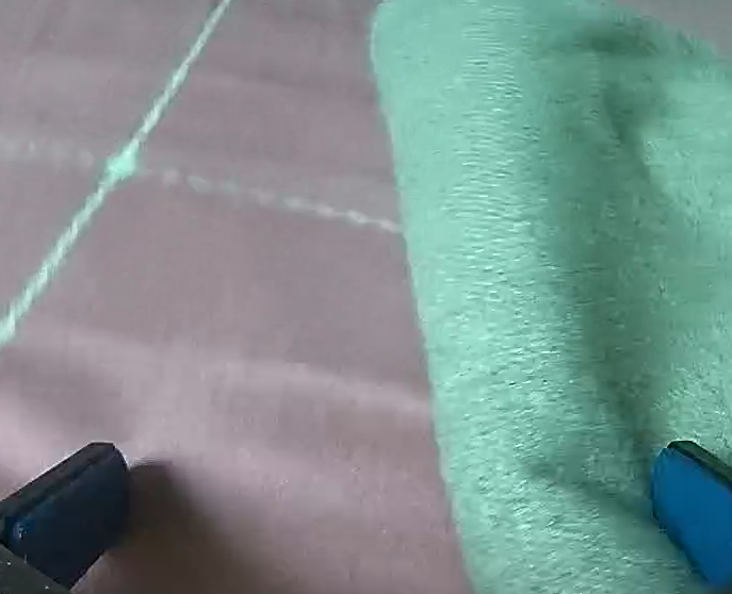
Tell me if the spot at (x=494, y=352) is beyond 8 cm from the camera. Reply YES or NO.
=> YES
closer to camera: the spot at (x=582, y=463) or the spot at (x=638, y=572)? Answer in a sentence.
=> Depth-wise, of the spot at (x=582, y=463) and the spot at (x=638, y=572), the nearer is the spot at (x=638, y=572).
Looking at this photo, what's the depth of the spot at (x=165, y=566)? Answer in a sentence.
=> The camera is separated from the spot at (x=165, y=566) by 16.0 cm.
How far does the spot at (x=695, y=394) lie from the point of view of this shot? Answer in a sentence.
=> The range from the camera to the spot at (x=695, y=394) is 18.5 cm.
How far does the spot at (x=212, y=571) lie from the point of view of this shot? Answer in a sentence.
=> From where the picture was taken, the spot at (x=212, y=571) is about 16.2 cm away.
